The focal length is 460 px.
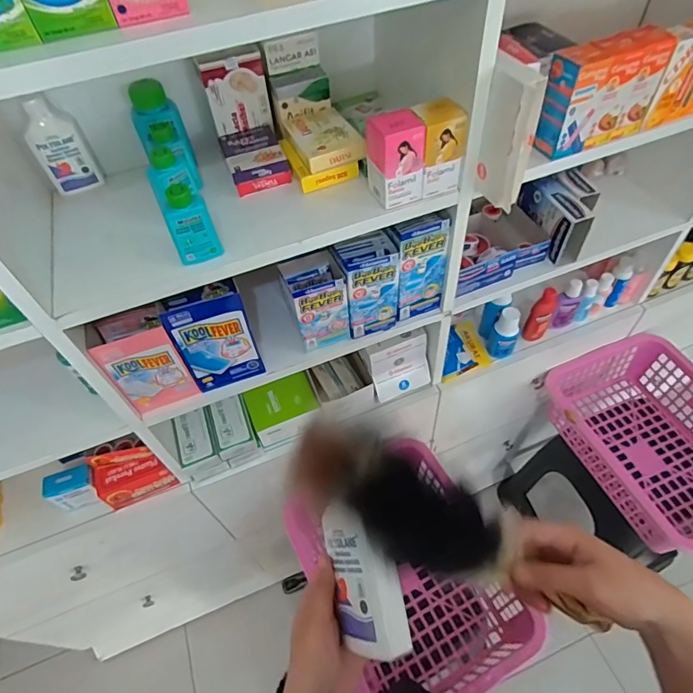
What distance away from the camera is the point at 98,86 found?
577mm

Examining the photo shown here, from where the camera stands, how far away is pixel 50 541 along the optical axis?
0.84m

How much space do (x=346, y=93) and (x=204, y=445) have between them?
601 millimetres

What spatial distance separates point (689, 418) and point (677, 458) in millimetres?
96

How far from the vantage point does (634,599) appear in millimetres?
349

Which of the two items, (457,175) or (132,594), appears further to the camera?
(132,594)

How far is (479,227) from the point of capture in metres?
0.81

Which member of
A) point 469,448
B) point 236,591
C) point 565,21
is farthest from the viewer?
point 469,448

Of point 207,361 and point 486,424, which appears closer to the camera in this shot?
point 207,361

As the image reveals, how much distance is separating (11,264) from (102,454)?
41.5 cm

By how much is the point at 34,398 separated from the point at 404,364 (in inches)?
25.32

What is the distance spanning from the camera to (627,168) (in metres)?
0.87

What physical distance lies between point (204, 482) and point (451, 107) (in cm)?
69.2

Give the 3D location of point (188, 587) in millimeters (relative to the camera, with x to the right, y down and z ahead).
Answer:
(-395, 603, 1154)

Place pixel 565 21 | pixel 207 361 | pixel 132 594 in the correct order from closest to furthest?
pixel 207 361 < pixel 565 21 < pixel 132 594

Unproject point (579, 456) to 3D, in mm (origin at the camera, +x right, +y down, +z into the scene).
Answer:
(518, 244, 1023)

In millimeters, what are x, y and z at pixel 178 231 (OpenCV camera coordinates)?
(-173, -118, 474)

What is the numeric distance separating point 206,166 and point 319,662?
60.6cm

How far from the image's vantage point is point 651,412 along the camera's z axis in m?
1.07

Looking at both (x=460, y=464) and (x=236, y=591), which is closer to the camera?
(x=236, y=591)

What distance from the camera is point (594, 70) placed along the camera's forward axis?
0.51 metres

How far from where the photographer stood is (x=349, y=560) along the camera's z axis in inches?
14.61

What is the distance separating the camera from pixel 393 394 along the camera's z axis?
870 mm
